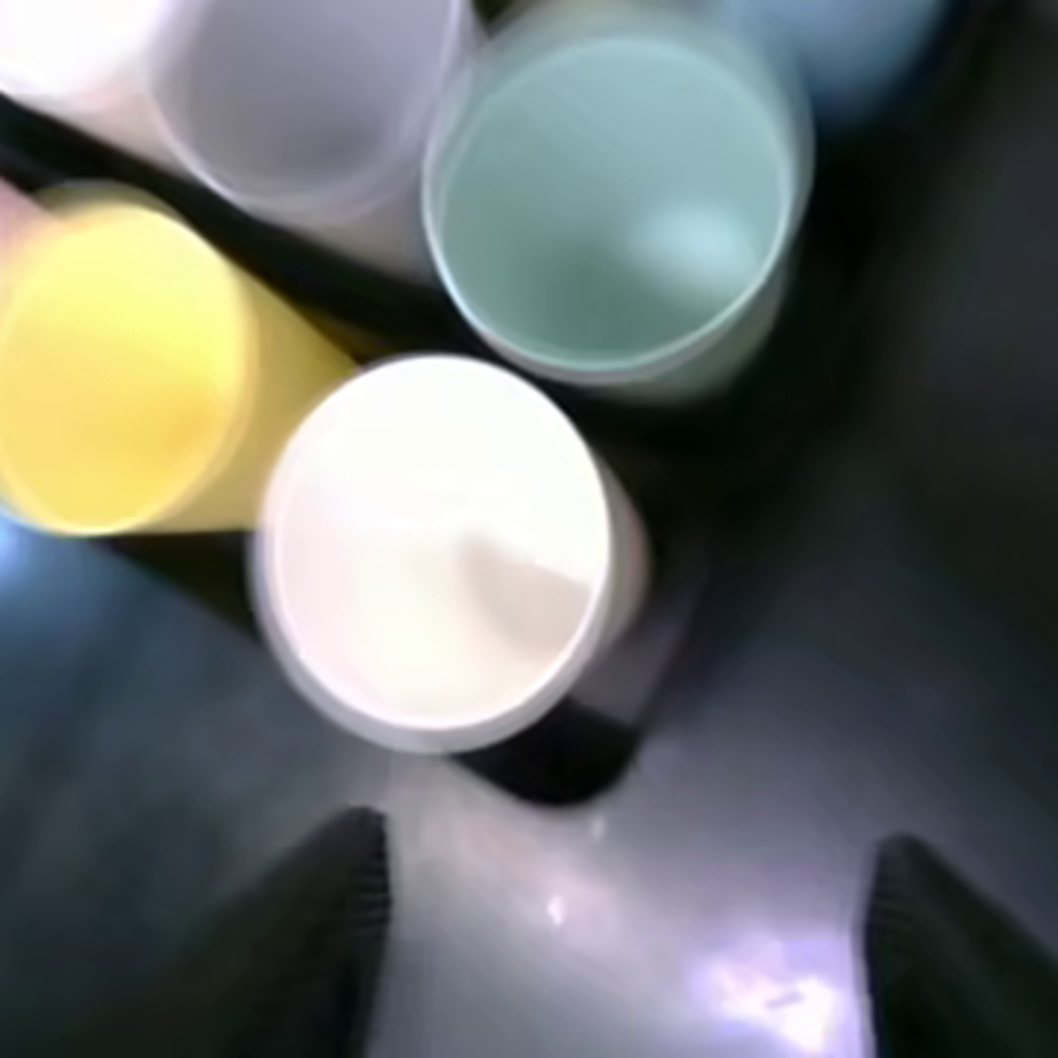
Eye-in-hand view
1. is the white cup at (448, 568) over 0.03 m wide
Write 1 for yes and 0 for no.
1
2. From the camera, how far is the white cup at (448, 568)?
about 0.196 m
